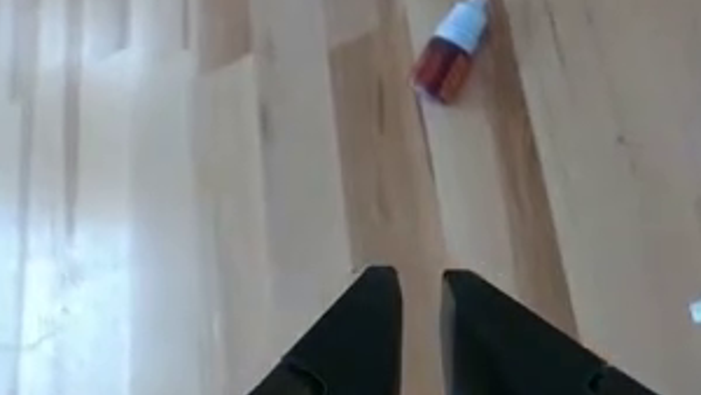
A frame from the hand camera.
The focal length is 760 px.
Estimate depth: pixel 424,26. ~12.9 inches
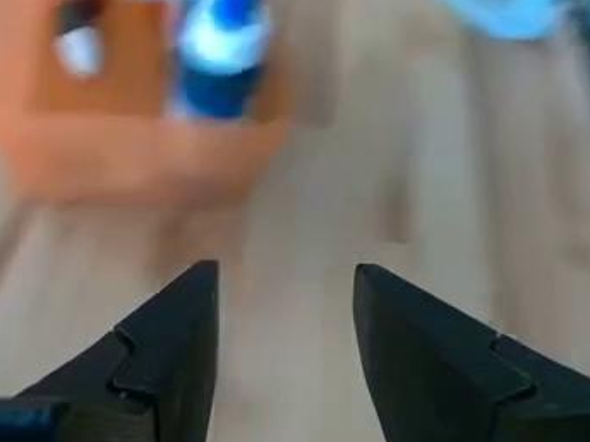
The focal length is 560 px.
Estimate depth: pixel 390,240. ~11.2 inches
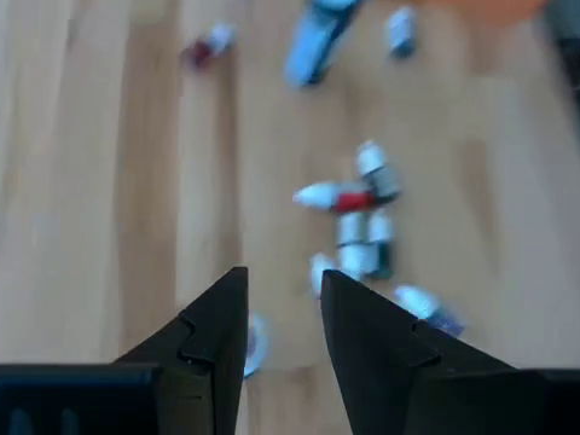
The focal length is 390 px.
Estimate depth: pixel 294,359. ~9.7 inches
